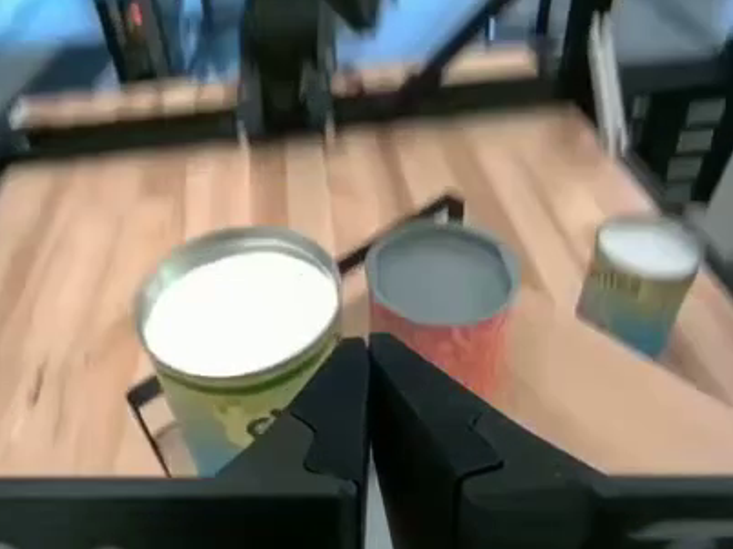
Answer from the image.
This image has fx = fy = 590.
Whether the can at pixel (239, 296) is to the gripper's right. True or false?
false
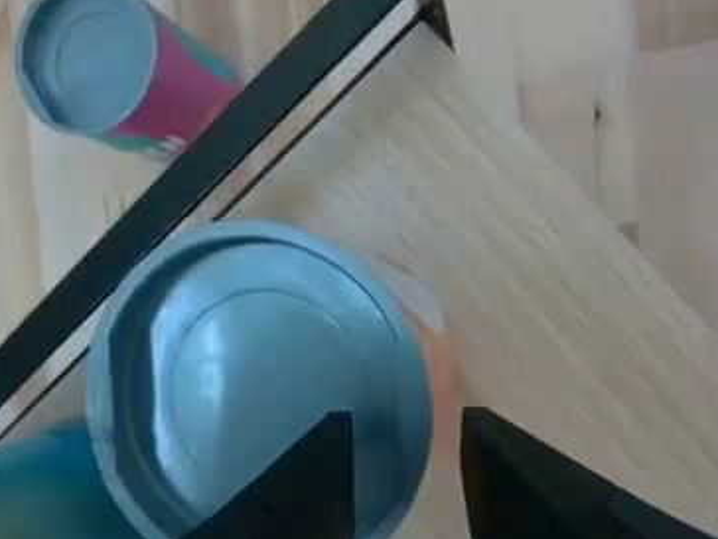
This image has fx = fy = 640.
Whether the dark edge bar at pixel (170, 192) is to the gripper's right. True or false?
false
